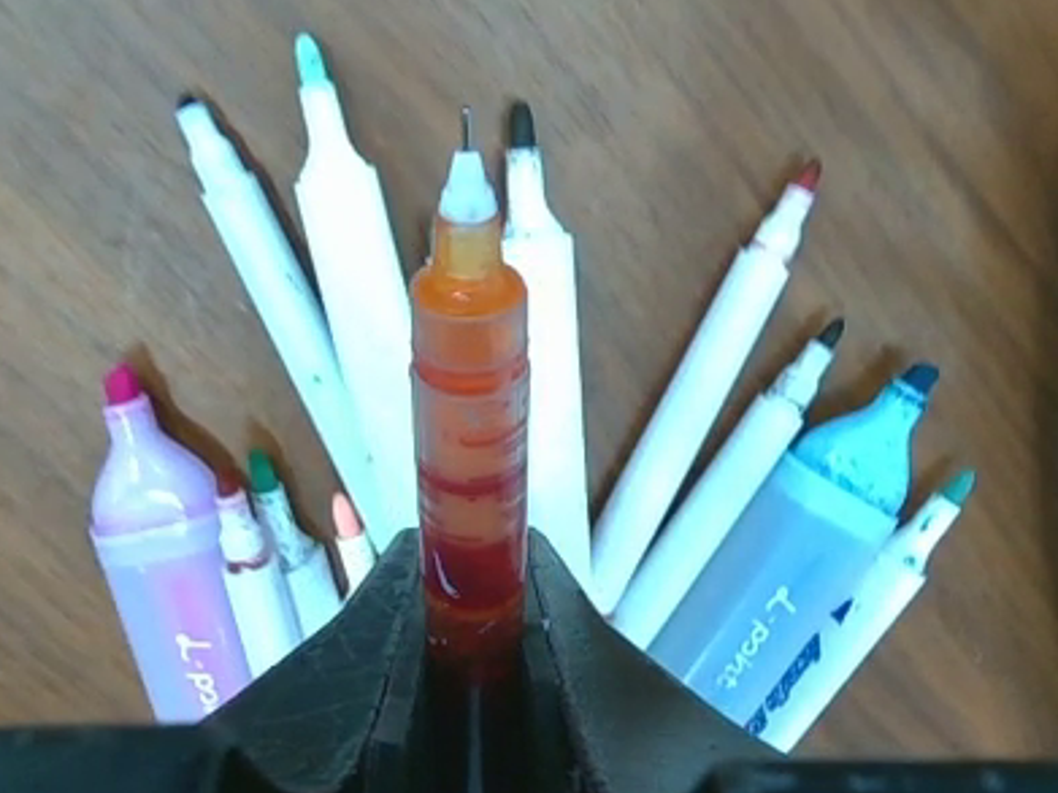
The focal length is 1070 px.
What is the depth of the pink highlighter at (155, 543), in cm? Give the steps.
Real size: about 2.0 cm
Opposite edges: (98, 553), (218, 533)
Apparent size = sqrt((218 - 98)^2 + (553 - 533)^2) = 122 px
Distance = focal length * real size / apparent size = 1070 * 2.0 / 122 = 17.5 cm
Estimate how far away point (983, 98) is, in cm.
17.2
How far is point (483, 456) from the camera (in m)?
0.096
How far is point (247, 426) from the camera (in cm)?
18.0
